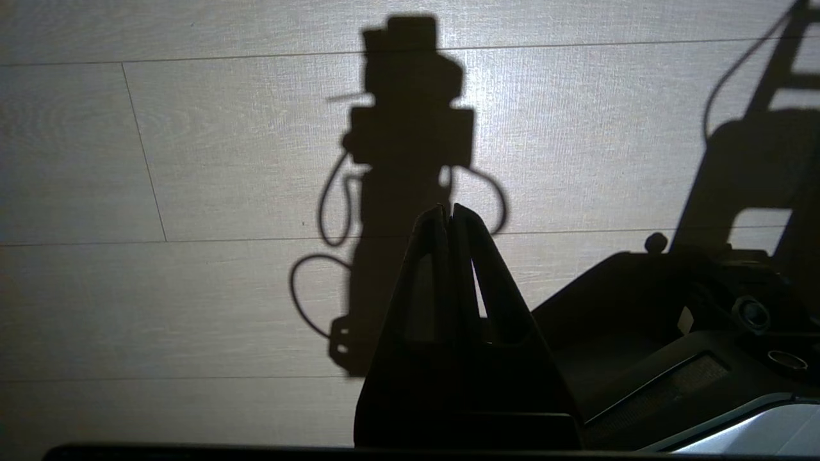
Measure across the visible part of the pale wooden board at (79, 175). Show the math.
Actual span ≈ 20.0 cm
Edges: (77, 65), (81, 241)
Span in the image = sqrt((81 - 77)^2 + (241 - 65)^2) = 176 px
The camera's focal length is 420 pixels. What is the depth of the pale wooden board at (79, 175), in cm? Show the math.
Depth = focal length * actual span / span in the image = 420 * 20.0 / 176 = 47.7 cm
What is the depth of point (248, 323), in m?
0.526
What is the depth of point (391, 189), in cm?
46.3
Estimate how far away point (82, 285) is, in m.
0.515
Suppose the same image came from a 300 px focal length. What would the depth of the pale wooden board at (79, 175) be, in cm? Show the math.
Depth = focal length * actual span / span in the image = 300 * 20.0 / 176 = 34.1 cm
